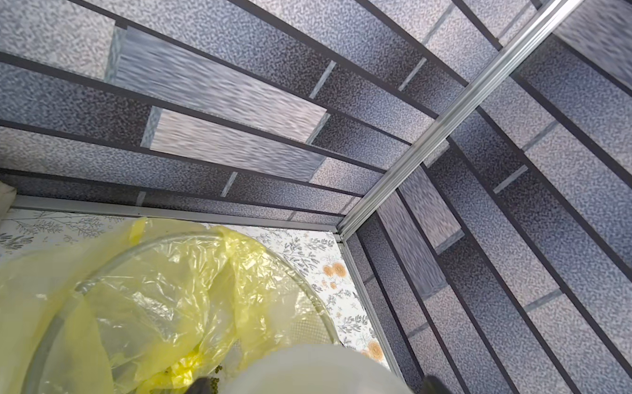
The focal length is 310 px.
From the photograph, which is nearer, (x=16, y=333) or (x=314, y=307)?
(x=16, y=333)

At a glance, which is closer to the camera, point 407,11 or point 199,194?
point 407,11

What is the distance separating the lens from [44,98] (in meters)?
0.417

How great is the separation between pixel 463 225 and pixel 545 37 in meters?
0.372

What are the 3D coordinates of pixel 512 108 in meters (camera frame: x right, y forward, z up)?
(0.398, 0.654, 0.167)

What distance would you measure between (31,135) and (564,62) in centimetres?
88.3

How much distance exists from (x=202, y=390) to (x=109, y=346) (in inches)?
7.56

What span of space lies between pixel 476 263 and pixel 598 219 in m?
0.212

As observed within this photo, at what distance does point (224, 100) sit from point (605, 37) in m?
0.651

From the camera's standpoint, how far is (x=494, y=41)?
643 mm

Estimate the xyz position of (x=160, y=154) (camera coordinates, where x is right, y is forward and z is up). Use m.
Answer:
(-0.270, 0.548, 0.067)

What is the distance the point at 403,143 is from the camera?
78.0 cm

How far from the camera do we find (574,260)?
0.541 meters

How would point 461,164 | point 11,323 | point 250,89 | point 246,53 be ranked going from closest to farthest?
point 11,323, point 246,53, point 250,89, point 461,164

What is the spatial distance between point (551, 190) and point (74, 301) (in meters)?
0.703

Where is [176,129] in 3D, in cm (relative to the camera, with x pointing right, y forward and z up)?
(-23.1, 52.4, 10.4)

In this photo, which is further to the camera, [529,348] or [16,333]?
[529,348]

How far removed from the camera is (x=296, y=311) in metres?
0.317

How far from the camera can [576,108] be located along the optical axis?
0.571 m

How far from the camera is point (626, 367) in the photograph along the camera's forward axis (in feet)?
1.561

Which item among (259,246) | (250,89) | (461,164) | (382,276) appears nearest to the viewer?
(259,246)

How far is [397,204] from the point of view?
83.8 centimetres

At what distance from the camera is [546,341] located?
555 mm
